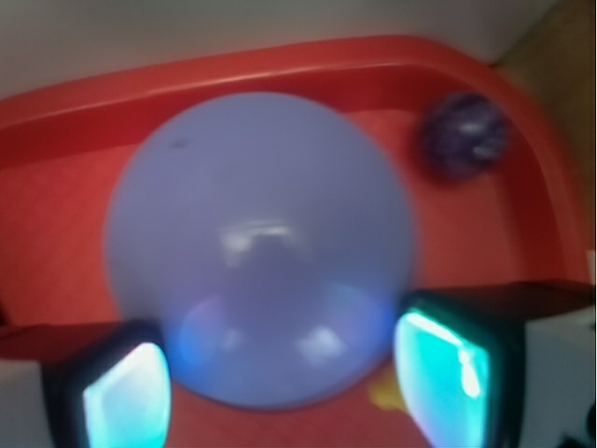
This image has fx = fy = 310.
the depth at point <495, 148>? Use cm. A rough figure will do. 8 centimeters
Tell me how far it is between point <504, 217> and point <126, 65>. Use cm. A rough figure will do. 14 centimeters
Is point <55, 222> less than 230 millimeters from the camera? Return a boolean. true
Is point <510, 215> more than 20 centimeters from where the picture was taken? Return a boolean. false
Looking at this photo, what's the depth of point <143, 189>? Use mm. 63 millimeters
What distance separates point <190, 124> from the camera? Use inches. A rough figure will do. 3 inches
